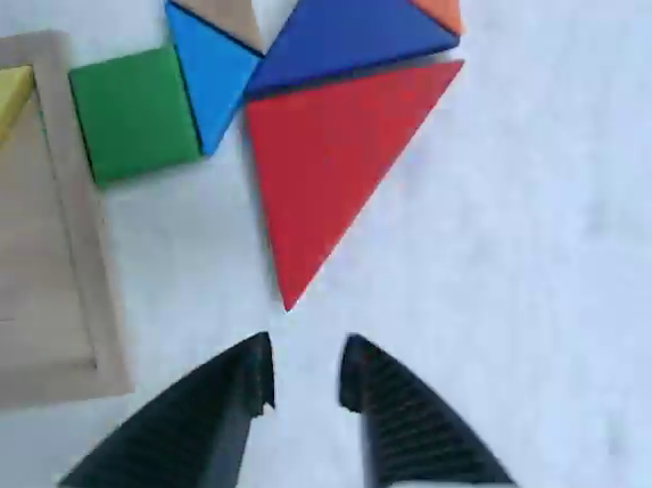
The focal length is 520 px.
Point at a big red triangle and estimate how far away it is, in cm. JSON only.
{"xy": [333, 159], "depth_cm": 17.1}
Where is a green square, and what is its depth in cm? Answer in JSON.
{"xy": [134, 112], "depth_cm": 16.9}
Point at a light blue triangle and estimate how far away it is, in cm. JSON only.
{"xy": [209, 68], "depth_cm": 16.8}
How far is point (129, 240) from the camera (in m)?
0.188
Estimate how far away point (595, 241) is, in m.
0.177
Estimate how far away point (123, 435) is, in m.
0.093
